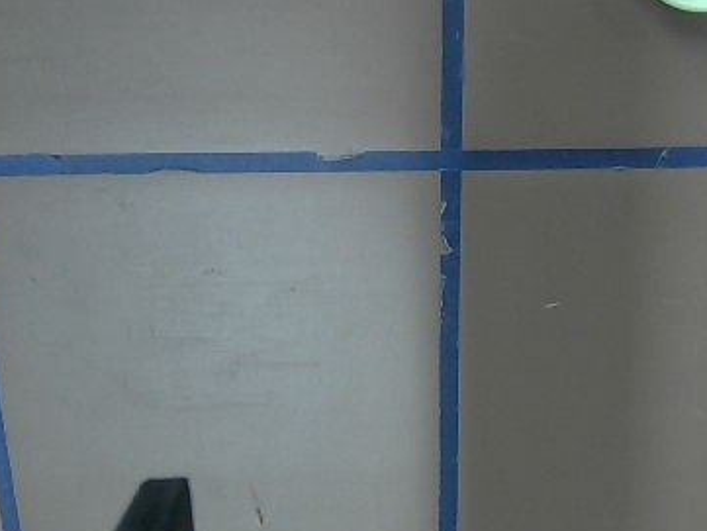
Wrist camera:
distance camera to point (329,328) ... 45.9cm
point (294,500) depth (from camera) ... 48.8cm
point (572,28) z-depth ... 41.0cm
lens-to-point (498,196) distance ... 43.5cm
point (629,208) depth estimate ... 43.2cm
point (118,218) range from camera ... 44.9cm
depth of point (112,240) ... 45.2cm
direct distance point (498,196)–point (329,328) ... 10.6cm
